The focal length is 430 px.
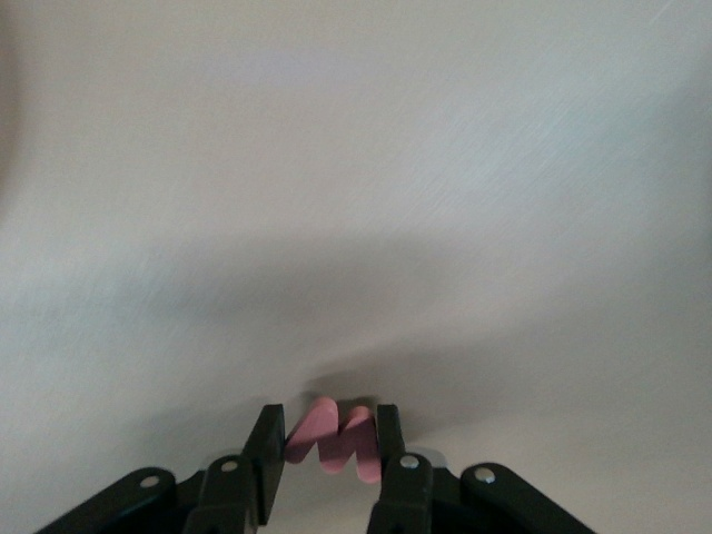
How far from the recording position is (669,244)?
16.1 cm

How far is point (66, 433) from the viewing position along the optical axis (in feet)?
0.581

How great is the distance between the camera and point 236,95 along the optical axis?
163 millimetres

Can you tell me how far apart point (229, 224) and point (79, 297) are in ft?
0.226

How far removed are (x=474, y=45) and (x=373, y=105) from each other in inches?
1.69

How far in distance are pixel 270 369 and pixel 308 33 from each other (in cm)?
13.0

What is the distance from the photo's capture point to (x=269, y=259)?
167mm

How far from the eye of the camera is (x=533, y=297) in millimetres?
164

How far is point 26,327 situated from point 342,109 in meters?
0.155

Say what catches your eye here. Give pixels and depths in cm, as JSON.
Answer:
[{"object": "red zigzag letter", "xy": [332, 439], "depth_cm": 14.7}]

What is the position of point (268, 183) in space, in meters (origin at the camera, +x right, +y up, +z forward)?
(-0.034, 0.033, 0.165)

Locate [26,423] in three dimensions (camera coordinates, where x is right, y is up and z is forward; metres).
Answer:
(-0.138, -0.064, 0.177)

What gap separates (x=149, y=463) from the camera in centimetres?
17.7

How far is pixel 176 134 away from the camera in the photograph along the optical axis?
16.5cm

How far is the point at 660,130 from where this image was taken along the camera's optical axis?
15.7 cm
